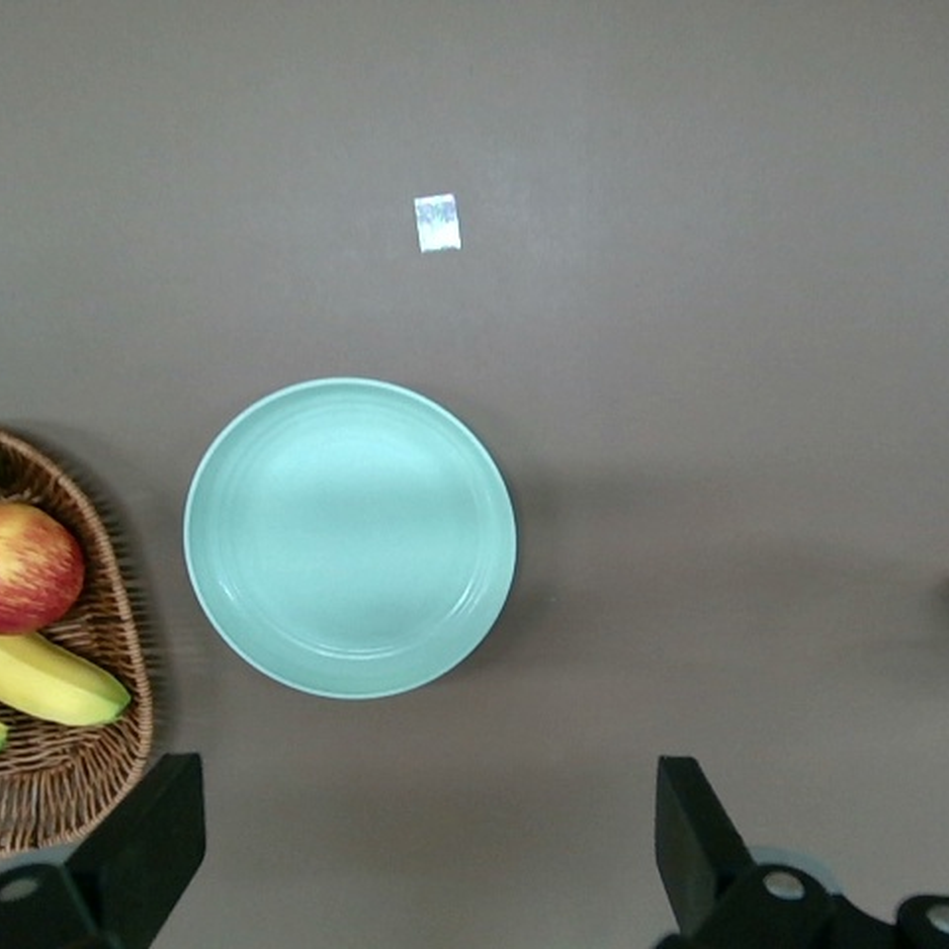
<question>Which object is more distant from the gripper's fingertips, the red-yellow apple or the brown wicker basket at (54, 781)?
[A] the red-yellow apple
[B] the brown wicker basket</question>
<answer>B</answer>
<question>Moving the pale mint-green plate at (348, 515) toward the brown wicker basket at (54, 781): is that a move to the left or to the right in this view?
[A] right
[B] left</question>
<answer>B</answer>
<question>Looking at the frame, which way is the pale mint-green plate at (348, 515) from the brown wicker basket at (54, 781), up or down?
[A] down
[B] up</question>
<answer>B</answer>
